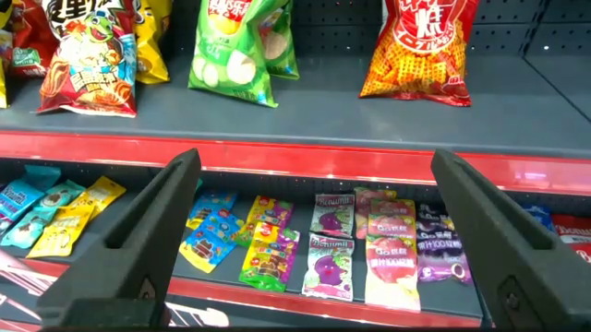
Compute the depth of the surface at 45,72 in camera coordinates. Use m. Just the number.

0.57

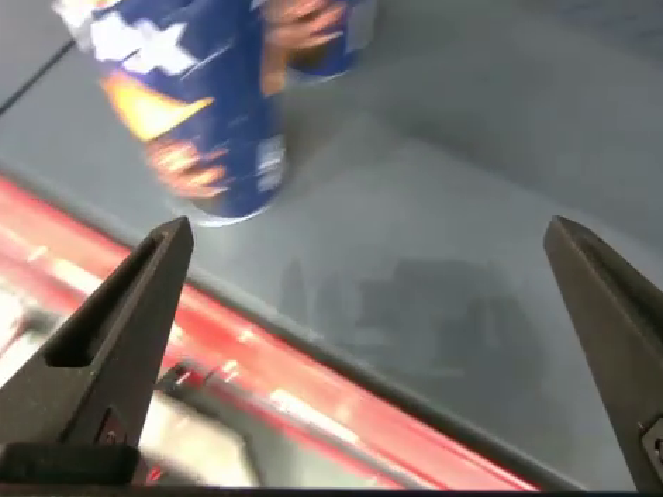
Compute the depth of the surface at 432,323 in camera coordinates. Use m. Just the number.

0.24

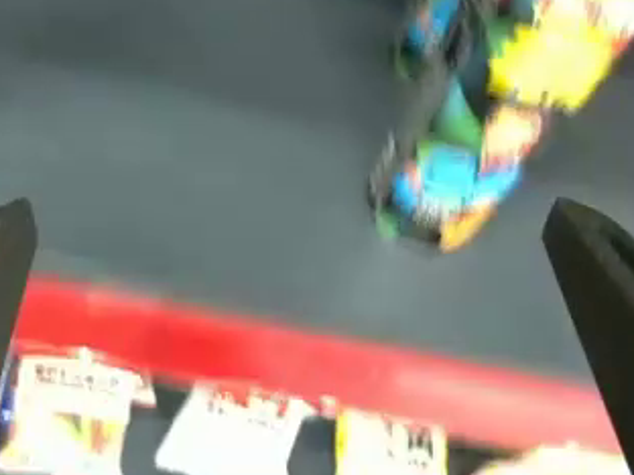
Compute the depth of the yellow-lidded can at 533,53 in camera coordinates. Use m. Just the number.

0.27

